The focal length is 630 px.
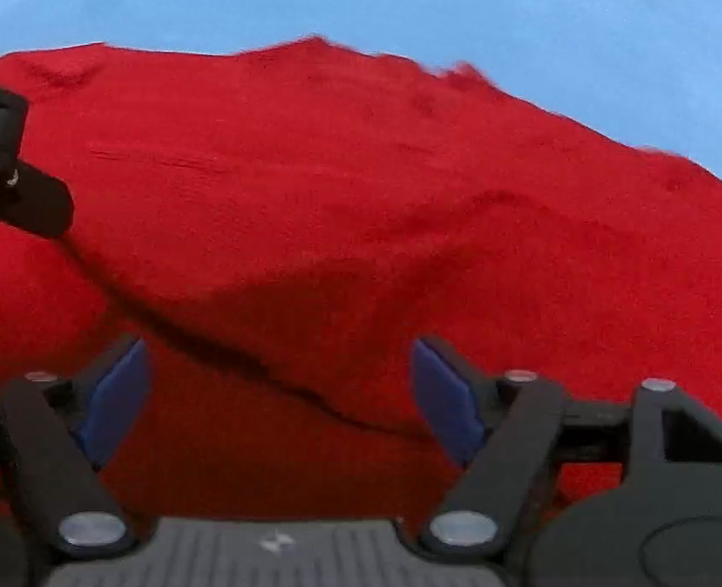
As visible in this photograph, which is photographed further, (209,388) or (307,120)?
(307,120)

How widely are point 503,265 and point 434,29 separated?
0.661ft

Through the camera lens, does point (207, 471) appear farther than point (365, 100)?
No

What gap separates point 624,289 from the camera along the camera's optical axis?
9.30 inches

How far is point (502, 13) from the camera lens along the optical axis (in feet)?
1.284

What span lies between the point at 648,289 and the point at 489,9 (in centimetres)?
24.8

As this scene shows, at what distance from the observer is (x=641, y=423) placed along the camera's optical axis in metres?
0.084

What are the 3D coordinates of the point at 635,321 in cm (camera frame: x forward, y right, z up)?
(22.6, 10.5, -1.3)

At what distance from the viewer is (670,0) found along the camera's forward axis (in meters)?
0.437

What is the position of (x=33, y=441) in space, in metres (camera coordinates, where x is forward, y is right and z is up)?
(0.073, -0.041, -0.020)

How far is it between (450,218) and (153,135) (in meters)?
0.143

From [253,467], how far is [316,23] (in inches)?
11.34

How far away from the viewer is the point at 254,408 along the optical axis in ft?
0.653

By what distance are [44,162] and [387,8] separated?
24.2 centimetres

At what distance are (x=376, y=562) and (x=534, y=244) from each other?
20.8cm

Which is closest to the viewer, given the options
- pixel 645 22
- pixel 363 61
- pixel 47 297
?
pixel 47 297

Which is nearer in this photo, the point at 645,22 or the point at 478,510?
the point at 478,510

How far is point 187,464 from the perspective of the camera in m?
0.185

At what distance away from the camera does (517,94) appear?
12.84 inches

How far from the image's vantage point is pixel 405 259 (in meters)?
0.237

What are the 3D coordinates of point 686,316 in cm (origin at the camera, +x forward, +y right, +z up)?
(22.8, 13.0, -1.3)

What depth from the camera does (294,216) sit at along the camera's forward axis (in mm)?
250

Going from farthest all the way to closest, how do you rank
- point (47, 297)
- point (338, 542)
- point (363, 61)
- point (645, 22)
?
point (645, 22), point (363, 61), point (47, 297), point (338, 542)
